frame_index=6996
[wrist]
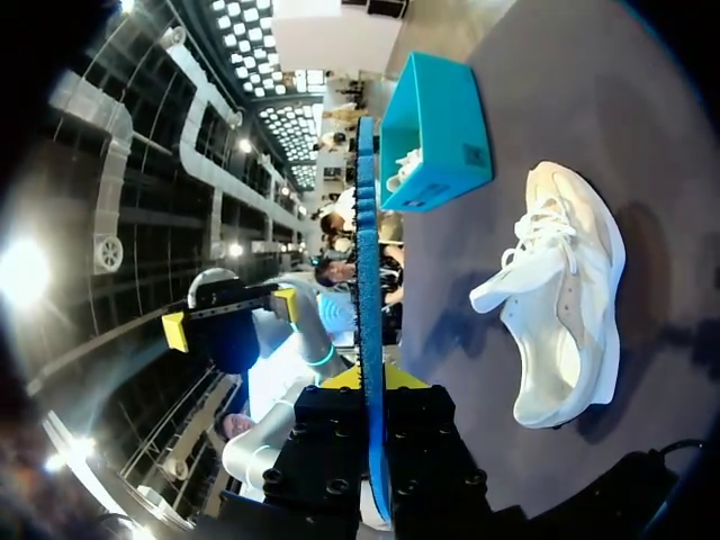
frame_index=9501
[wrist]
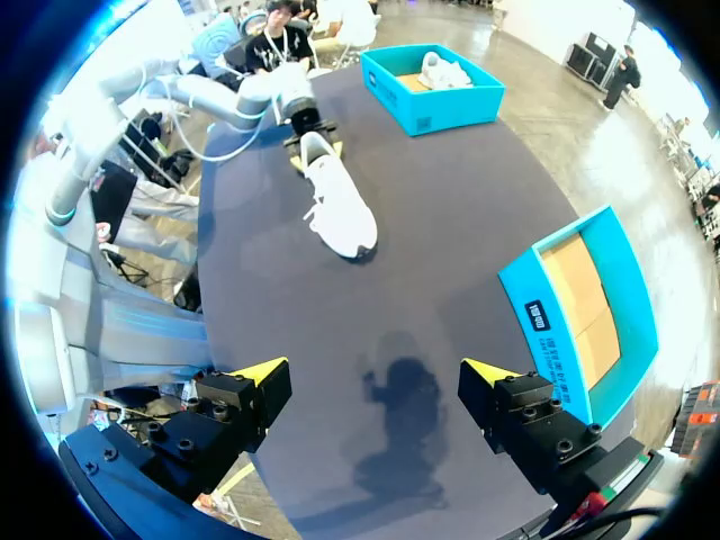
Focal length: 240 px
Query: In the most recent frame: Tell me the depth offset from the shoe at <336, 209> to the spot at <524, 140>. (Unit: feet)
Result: ~3.5 ft.
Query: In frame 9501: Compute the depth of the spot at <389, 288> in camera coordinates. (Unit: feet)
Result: ~1.4 ft.
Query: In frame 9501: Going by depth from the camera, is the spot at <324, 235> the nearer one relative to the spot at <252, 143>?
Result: Yes.
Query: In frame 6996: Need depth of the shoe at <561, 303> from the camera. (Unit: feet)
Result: ~0.5 ft.
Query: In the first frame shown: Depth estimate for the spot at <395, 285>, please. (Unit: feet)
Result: ~5.4 ft.
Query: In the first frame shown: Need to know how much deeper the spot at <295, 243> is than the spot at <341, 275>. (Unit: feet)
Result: ~19.5 ft.
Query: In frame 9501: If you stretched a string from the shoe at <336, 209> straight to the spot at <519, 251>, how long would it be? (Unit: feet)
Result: ~1.3 ft.
